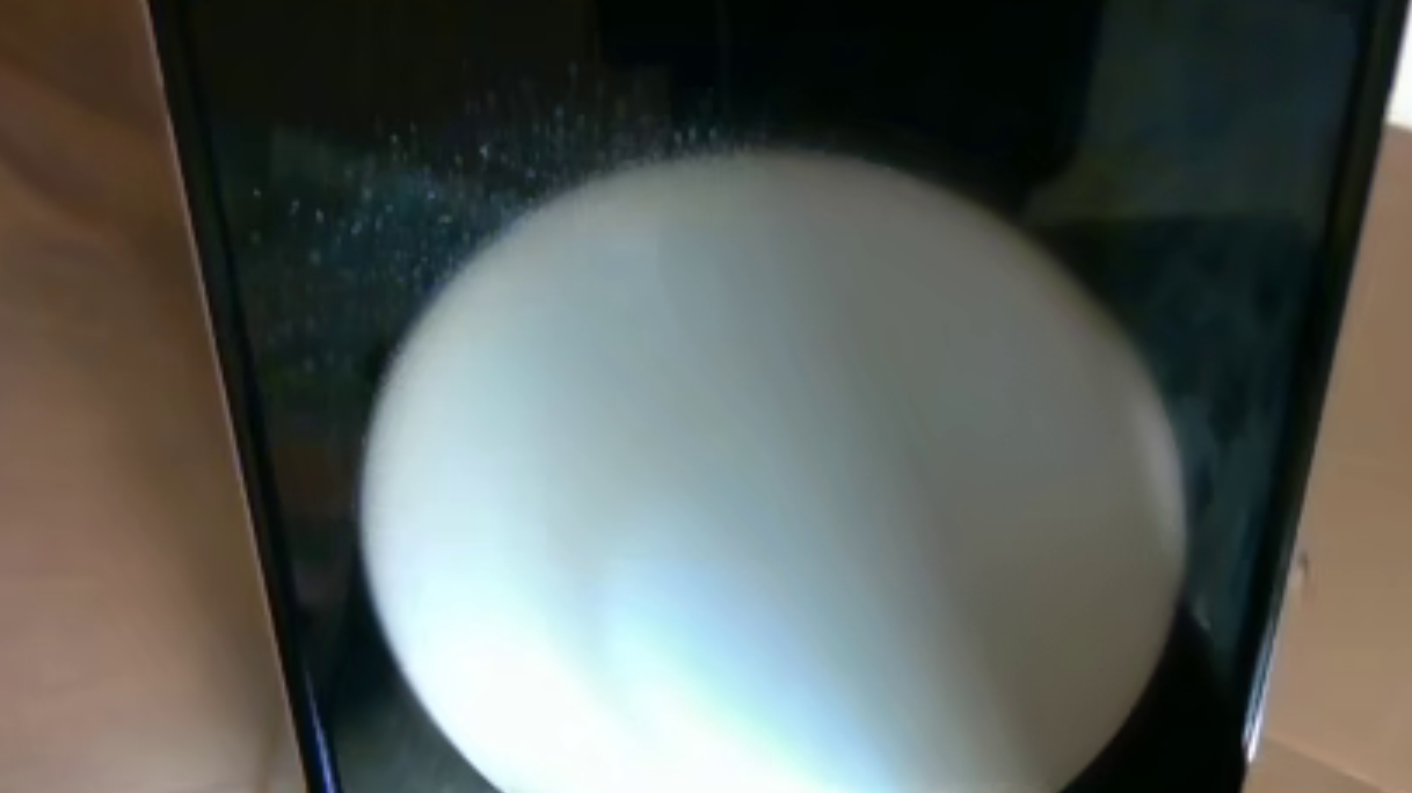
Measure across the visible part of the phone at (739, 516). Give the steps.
True size ≈ 7.1 cm
Edge pixels: (255, 516), (1295, 516)
Size in pixels = 1295 − 255 = 1040 px
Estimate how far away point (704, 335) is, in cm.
7.1
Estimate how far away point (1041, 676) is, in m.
0.080
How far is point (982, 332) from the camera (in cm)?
7.0
